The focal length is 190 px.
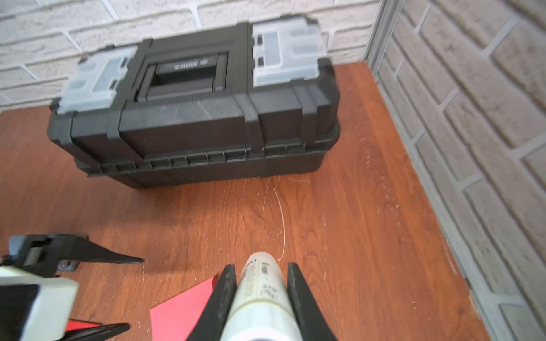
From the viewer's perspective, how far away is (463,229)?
0.994 feet

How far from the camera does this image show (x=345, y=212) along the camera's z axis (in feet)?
1.048

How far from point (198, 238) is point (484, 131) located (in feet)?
1.473

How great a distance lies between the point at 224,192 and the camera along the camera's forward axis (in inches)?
14.49

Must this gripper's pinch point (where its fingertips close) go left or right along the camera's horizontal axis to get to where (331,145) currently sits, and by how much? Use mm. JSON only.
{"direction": "right", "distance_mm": 94}

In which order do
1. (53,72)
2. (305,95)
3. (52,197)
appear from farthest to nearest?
(53,72) → (52,197) → (305,95)

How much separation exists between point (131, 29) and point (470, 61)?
63.0 centimetres

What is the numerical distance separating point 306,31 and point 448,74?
23.8cm

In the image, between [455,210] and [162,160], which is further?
[455,210]

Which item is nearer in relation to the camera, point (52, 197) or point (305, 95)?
point (305, 95)

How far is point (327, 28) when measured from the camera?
44.2 cm

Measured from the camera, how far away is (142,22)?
0.426m

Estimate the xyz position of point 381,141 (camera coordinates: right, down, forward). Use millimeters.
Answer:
(226, -47, 367)

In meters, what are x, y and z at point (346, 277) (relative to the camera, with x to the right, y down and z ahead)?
(0.122, 0.151, 0.281)

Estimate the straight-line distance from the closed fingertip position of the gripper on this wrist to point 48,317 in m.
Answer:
0.133

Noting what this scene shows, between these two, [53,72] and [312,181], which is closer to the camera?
[312,181]

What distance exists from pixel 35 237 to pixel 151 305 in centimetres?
19.0

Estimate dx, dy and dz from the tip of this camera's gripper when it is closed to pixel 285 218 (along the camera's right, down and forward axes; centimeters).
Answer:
(3.6, 3.1, 23.3)

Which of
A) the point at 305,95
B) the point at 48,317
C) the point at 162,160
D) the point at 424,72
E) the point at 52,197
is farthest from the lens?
the point at 52,197

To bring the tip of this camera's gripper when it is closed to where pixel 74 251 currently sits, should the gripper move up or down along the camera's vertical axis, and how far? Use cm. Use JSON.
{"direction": "down", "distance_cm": 2.7}

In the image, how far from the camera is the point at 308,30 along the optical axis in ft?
0.830

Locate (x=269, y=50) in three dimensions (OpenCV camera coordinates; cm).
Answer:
(0.8, -14.1, 24.7)

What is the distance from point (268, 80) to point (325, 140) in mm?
104

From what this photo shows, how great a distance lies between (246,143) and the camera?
10.59 inches

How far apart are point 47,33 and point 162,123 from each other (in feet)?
1.609

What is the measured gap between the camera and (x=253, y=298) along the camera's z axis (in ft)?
0.203

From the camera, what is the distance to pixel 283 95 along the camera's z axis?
0.219 m
